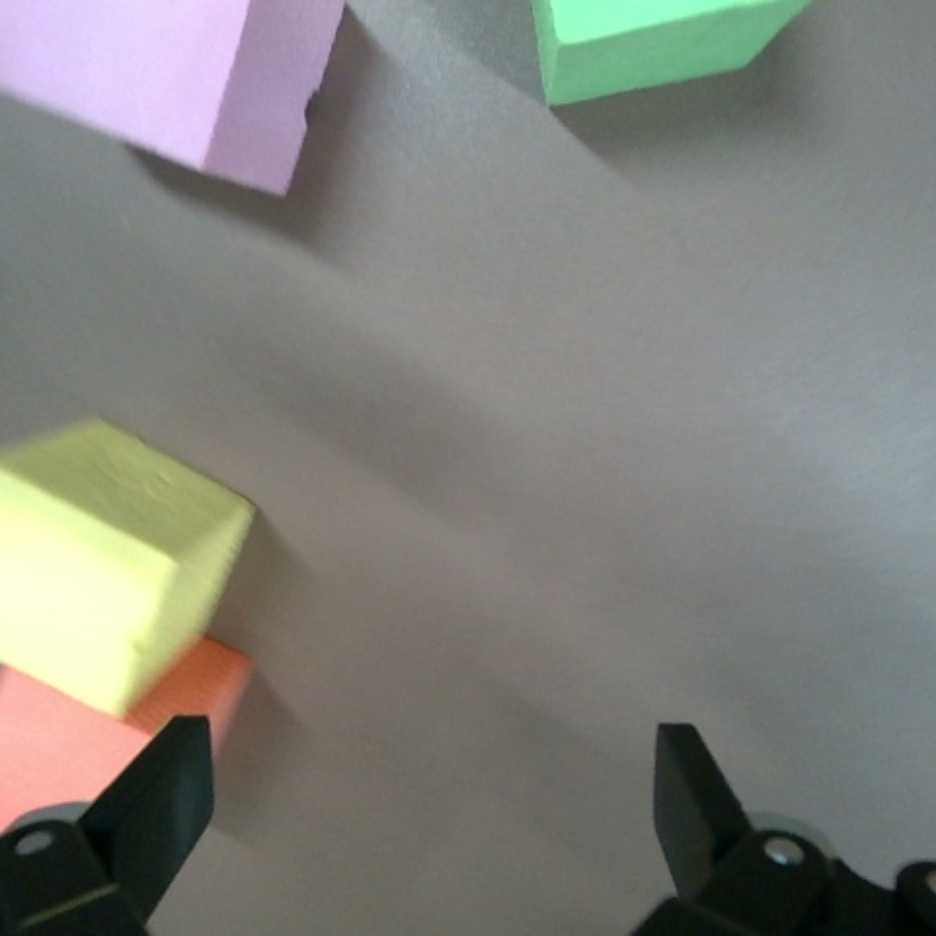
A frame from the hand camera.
1. In a horizontally flipped copy of this image, which side of the end pink block located at (205, 82) would the orange block located at (43, 749) be on, right or left?
[1] left
[2] right
2
2. In a vertically flipped version of this photo, is the orange block located at (43, 749) on the left or right?
[1] left
[2] right
1
3. Ranked by vertical place in the image, with rank 1 nearest the top edge, which of the orange block located at (43, 749) or the end pink block located at (205, 82) has the higher-numbered rank?
[1] the orange block
[2] the end pink block
1
4. If the robot shifts sideways to the camera's right, does it go toward or away from the end pink block located at (205, 82)?
[1] toward
[2] away from
2
